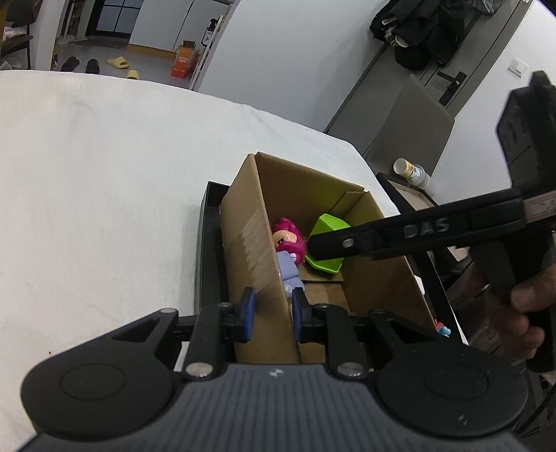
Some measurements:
> Depth-wise, the surface at (459, 235) or the surface at (75, 316): which comes first?
The surface at (459, 235)
> Which would the camera see as farther away: the black tray located at (209, 222) or the surface at (119, 62)?
The surface at (119, 62)
> Say the depth of the surface at (366, 112).
Approx. 4.6 feet
> Any idea how far the black tray located at (209, 222) is from the surface at (119, 62)?
Approx. 6.9 feet
> Distance of the surface at (294, 97) from the lens?
Approx. 4.9 feet
> Estimate how far the surface at (75, 316) lies from the surface at (366, 112) in the physical scene.
Approx. 5.4 feet
